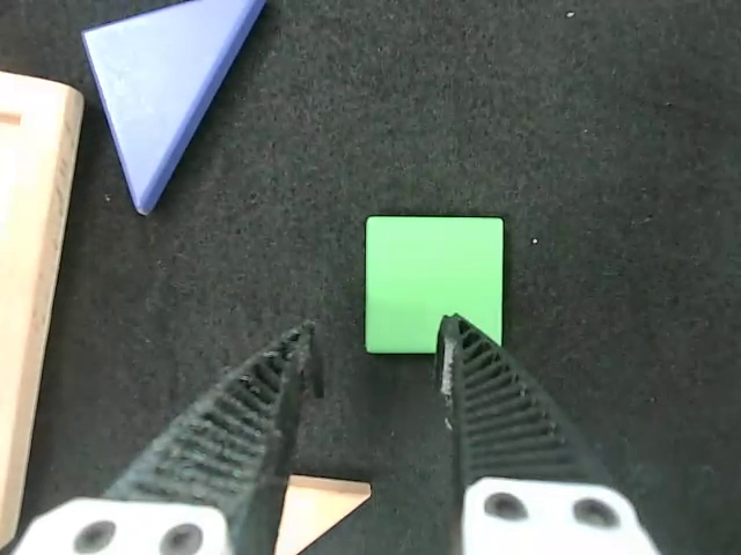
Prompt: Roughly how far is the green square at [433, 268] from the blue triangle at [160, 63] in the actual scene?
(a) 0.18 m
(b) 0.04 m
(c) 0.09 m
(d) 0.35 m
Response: c

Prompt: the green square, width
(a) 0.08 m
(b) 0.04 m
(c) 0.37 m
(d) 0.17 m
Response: b

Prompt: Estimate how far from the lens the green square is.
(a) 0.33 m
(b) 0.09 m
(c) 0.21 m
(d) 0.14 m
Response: d

